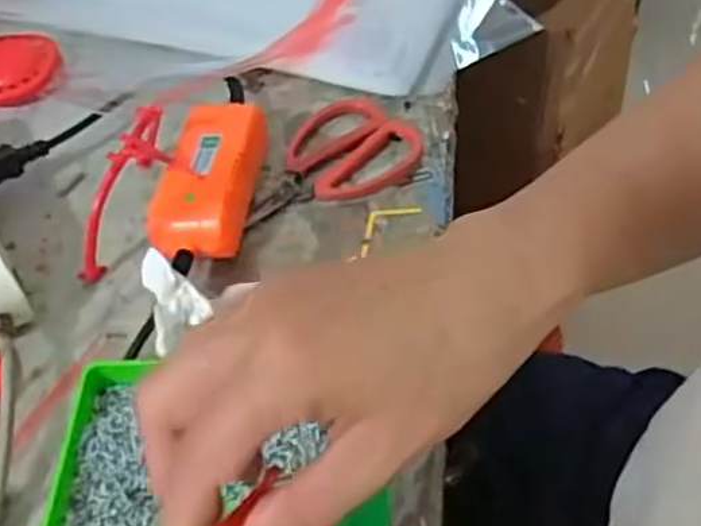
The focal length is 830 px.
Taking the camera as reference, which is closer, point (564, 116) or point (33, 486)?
point (33, 486)

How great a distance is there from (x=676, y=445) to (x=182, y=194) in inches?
12.26

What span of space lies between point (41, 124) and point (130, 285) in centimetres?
20.9

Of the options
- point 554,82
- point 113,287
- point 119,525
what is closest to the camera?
point 119,525

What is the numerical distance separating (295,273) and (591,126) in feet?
3.158

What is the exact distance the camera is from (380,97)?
61.5 cm

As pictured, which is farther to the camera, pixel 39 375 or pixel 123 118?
pixel 123 118

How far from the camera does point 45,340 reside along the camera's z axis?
49.8 cm

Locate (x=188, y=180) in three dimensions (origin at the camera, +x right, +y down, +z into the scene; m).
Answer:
(-0.101, -0.052, 0.520)

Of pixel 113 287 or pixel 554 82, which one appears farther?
pixel 554 82

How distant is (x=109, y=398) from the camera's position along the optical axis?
441 mm

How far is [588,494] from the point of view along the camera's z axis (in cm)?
58.7

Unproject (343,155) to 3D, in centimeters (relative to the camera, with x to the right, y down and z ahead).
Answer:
(-0.5, -7.5, 57.7)

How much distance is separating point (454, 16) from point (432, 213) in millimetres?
217

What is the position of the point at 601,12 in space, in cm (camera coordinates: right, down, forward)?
(33.6, -33.4, 107.1)

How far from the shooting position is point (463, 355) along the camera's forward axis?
9.86 inches

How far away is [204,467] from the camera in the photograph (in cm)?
24.9

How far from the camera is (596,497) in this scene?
58.7cm

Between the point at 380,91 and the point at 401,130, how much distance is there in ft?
0.158

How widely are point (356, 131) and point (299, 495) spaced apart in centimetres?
37.0

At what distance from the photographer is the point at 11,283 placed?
1.555 feet

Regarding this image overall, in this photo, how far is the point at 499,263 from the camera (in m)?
0.272

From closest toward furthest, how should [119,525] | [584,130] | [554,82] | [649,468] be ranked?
[119,525]
[649,468]
[554,82]
[584,130]
